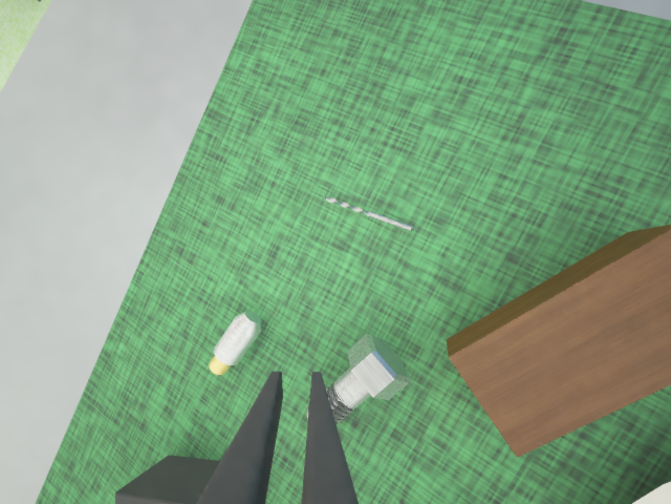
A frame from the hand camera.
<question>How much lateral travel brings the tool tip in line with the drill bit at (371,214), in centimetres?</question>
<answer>right: 3.6 centimetres</answer>
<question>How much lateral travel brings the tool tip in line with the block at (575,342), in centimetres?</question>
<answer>right: 11.7 centimetres</answer>
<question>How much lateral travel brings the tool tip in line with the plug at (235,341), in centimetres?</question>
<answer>left: 5.3 centimetres</answer>
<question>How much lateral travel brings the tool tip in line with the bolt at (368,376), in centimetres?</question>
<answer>right: 3.1 centimetres</answer>
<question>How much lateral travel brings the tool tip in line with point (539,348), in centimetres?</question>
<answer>right: 10.4 centimetres</answer>
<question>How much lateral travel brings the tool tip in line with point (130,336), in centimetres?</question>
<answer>left: 15.4 centimetres</answer>
